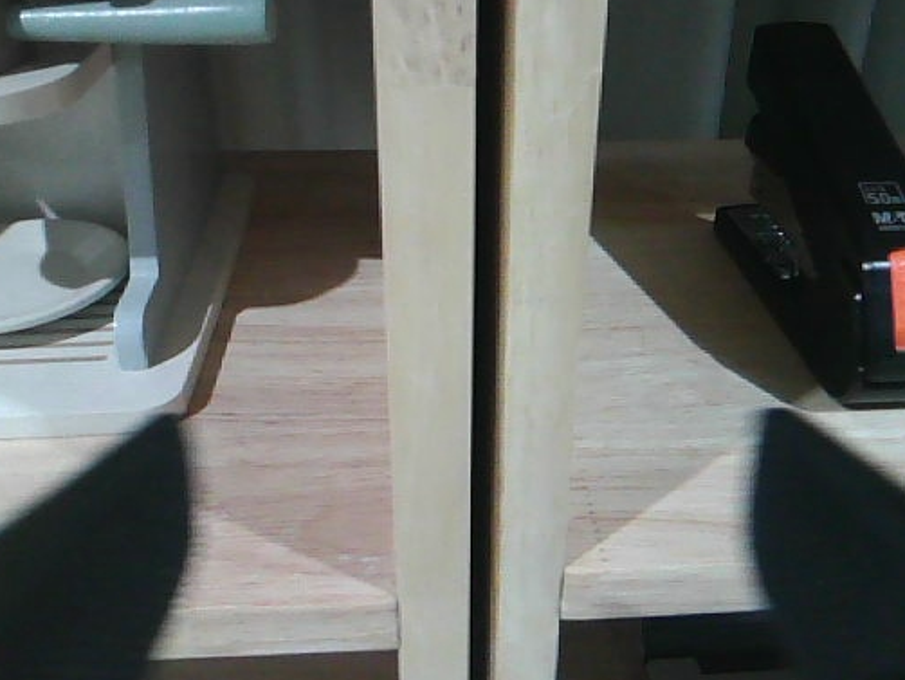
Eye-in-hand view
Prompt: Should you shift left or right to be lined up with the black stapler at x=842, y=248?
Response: right

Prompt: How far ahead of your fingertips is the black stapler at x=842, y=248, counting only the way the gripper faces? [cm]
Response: approx. 16.5 centimeters

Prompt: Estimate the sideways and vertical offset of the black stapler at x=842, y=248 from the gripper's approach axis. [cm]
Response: right: 12.3 centimeters and down: 3.2 centimeters

